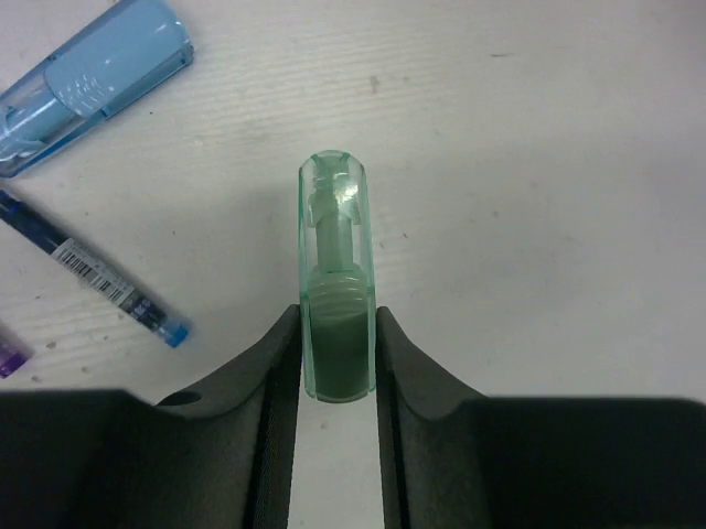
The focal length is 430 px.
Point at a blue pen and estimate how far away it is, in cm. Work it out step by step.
Pixel: (62, 247)
Edge pixels: (82, 279), (98, 257)
Size in pixels = √((98 - 82)² + (279 - 257)²) = 27 px
Actual size ≈ 1.0 cm
Distance from the camera = focal length · actual size / size in pixels = 430 · 1.0 / 27 = 15.9 cm
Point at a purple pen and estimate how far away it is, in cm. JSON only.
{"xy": [13, 358], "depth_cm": 16.3}
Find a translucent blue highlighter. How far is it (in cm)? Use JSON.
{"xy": [136, 44], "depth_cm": 14.7}
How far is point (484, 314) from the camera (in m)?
0.222
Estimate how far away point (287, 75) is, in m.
0.174
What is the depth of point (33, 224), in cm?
15.5
